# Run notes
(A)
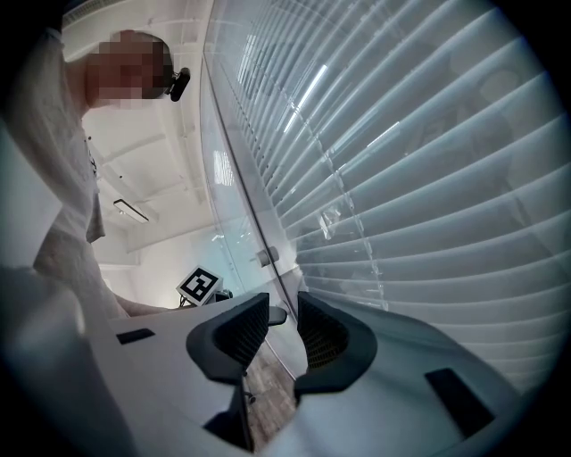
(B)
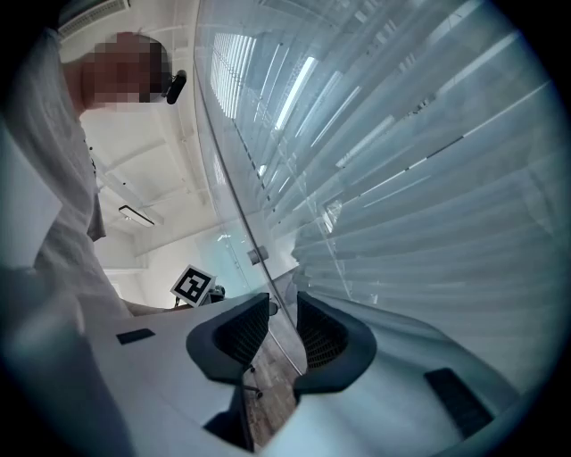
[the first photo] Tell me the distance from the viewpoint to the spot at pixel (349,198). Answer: 12 cm.
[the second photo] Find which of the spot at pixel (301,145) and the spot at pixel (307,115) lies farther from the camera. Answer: It's the spot at pixel (301,145).
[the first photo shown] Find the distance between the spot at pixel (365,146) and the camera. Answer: 9 cm or so.
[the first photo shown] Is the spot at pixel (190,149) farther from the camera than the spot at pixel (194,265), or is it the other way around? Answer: The spot at pixel (194,265) is more distant.
